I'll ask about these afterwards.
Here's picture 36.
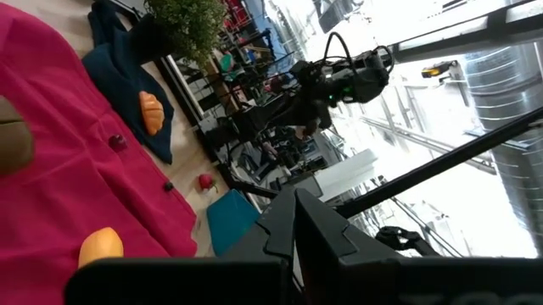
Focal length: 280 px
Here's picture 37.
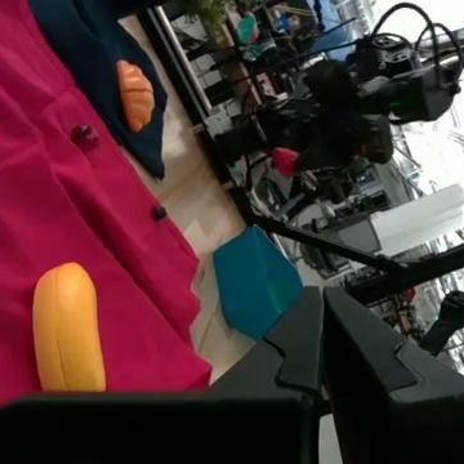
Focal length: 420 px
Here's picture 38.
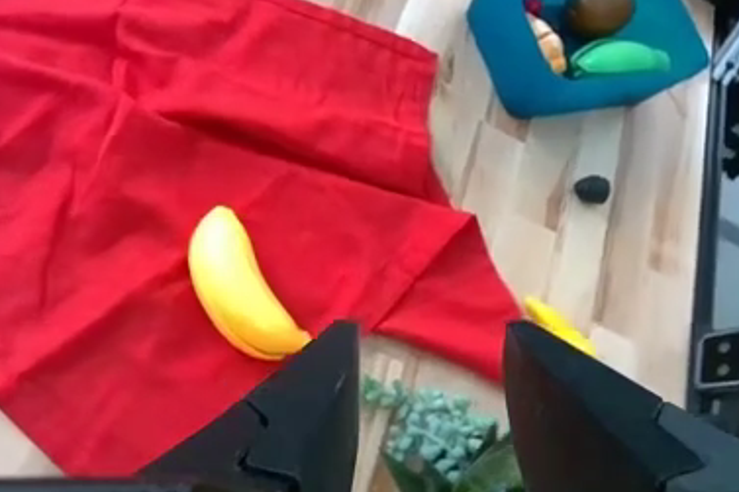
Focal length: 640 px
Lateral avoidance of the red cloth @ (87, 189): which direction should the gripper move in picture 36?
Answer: right
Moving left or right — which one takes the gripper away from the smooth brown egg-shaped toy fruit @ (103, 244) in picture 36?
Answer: right
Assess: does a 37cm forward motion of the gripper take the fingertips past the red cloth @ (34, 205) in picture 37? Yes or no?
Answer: yes
